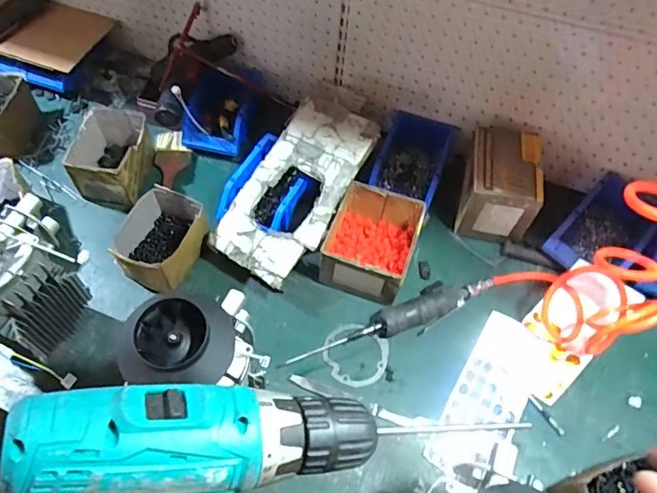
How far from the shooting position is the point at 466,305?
0.84 metres

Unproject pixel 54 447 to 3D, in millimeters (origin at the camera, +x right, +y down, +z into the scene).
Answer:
(-118, 87, 209)

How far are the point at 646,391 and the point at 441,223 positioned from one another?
1.311 feet

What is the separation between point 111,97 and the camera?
1.04 metres

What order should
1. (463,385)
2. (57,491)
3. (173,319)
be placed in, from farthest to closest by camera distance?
1. (463,385)
2. (173,319)
3. (57,491)

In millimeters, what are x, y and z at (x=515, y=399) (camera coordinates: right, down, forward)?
(276, 227, 772)

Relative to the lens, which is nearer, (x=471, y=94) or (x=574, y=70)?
(x=574, y=70)

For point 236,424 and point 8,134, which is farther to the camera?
point 8,134

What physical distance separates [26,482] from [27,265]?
0.49 meters

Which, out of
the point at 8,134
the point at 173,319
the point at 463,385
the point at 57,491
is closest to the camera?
the point at 57,491

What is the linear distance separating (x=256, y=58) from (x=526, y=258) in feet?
2.08

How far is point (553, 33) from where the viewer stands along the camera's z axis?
0.76 m

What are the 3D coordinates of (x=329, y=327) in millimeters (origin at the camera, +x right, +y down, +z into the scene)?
(0, 132, 827)

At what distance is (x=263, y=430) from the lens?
0.816ft

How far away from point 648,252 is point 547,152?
0.752ft

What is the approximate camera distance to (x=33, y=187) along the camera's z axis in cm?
93.6

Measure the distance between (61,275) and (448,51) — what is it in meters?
0.69

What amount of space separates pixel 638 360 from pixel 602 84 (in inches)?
16.84

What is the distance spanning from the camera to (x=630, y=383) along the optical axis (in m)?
0.80

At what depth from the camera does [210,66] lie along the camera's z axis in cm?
96.0

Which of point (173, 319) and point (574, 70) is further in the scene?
point (574, 70)

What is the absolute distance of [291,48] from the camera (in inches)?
37.65

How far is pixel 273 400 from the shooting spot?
0.27 metres
